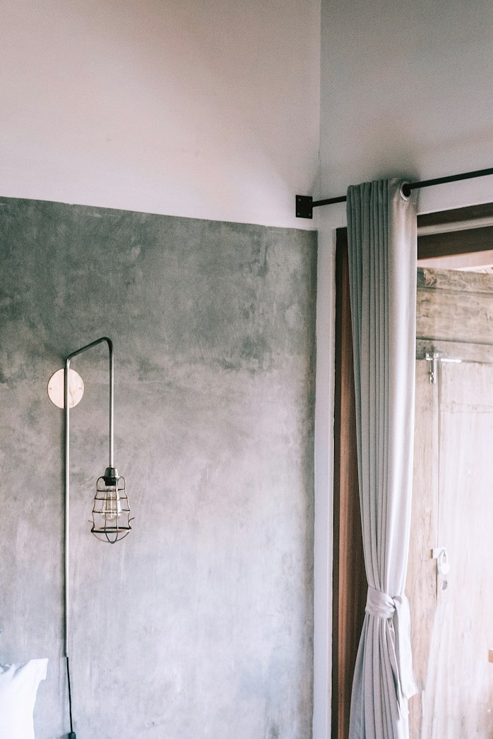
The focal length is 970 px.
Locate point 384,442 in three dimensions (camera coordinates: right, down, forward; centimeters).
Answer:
(54, 29, 381)

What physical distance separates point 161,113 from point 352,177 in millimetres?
863

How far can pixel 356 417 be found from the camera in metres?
4.02

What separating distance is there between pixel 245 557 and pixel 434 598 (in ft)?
2.63

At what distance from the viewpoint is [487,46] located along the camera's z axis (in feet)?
11.9

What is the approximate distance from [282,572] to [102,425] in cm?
106

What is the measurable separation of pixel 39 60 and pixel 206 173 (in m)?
0.79

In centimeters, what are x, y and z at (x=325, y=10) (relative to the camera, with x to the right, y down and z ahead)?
(35, -159, 436)

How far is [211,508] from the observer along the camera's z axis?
400cm

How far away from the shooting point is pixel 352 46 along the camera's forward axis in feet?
13.9

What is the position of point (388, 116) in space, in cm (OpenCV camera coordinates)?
(59, -105, 405)

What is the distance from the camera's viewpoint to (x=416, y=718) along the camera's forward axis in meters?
3.81

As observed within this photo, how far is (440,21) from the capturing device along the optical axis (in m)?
3.81

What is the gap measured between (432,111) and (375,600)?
1952mm

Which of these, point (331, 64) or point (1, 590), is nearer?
point (1, 590)

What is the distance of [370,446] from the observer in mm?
3873

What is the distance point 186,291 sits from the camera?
3968mm

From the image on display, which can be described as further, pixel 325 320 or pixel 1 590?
pixel 325 320

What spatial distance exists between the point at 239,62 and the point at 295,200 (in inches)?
24.5

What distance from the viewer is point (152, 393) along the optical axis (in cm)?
387
